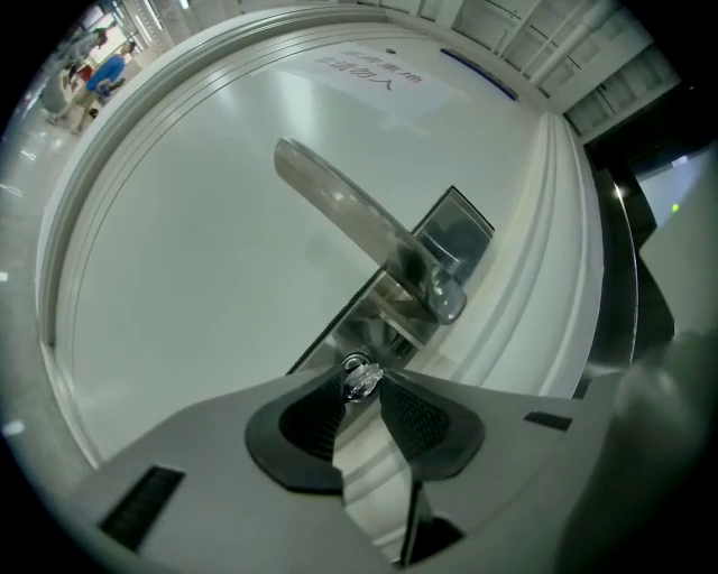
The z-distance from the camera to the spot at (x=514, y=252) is 14 cm.
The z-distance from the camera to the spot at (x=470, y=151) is 17 cm.
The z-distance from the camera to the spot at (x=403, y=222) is 15 cm.
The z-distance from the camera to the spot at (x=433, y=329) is 13 cm.
